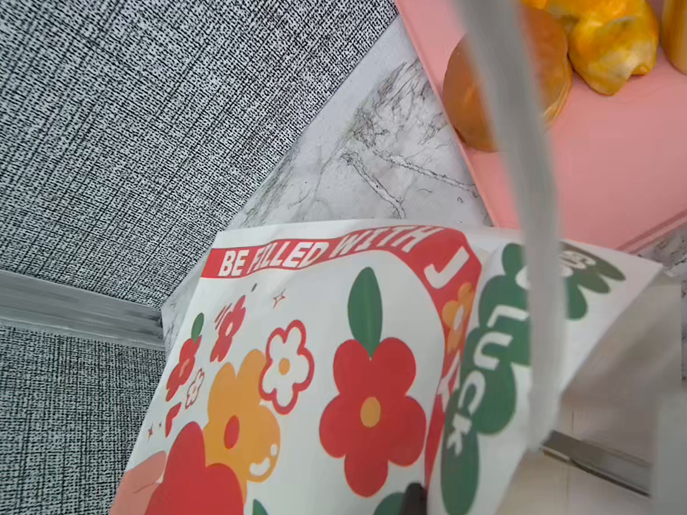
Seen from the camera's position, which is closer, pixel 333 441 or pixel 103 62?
pixel 333 441

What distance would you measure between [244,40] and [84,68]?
0.148 metres

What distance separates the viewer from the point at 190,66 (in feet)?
1.503

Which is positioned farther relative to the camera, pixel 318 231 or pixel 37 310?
pixel 37 310

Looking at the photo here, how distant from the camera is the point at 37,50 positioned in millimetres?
422

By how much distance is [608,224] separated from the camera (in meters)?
0.205

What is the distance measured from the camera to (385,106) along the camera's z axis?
1.293ft

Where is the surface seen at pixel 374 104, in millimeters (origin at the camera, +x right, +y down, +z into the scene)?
(37, -145, 406)

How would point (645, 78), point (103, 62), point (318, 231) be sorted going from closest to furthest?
point (318, 231), point (645, 78), point (103, 62)

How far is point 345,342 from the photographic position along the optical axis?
0.434 feet

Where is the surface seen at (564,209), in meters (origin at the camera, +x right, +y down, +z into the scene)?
(0.143, -0.029, 0.227)

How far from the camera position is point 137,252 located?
57.1cm

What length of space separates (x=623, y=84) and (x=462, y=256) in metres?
0.206

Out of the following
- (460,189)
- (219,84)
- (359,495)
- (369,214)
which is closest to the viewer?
(359,495)

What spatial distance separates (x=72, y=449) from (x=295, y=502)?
0.458 metres

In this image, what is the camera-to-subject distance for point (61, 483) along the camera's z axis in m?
0.443

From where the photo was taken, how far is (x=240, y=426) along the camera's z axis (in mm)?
158

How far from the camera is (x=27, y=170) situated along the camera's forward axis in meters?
0.479

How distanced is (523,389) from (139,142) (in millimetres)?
512

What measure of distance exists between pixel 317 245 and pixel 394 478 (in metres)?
0.104

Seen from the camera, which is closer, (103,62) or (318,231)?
(318,231)

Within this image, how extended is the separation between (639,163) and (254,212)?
40.5 cm

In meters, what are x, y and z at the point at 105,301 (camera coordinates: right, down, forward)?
(-0.309, 0.059, 0.590)
